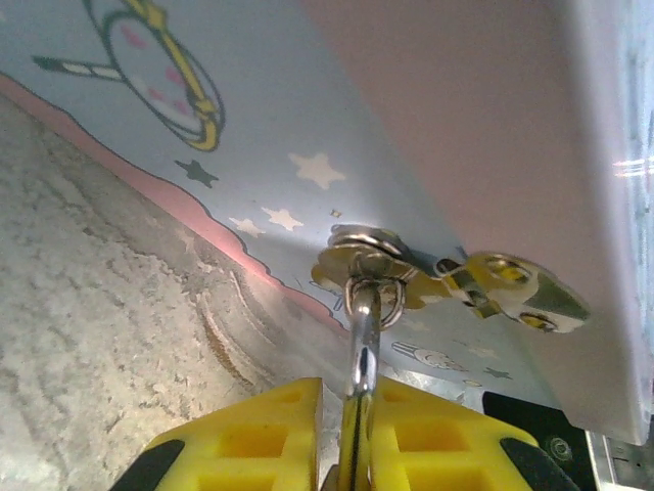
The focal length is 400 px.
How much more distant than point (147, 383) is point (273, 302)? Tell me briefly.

That's about 1.0 in.

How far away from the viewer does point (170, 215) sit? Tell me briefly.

Roughly 3.2 in.

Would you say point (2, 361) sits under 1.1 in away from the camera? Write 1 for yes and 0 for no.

0

